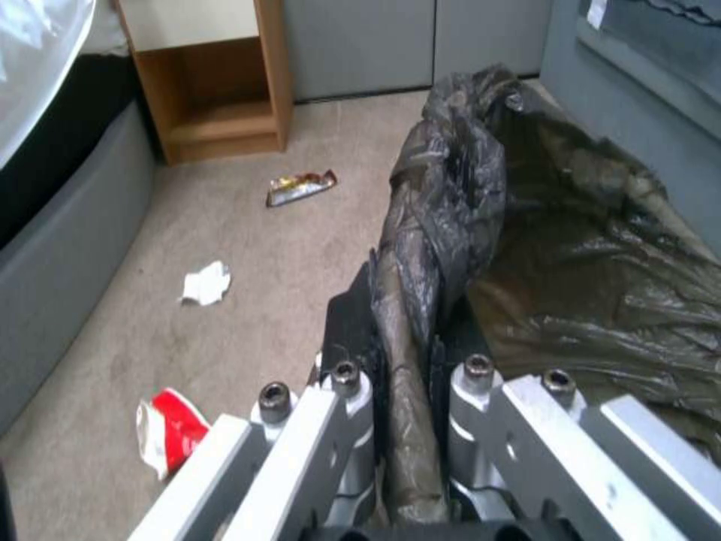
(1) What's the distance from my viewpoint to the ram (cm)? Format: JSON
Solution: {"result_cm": null}
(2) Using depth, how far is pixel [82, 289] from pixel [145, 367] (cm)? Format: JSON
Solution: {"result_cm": 22.1}
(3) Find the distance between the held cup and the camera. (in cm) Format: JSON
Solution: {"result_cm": null}
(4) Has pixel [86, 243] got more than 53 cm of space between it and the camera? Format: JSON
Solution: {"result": true}
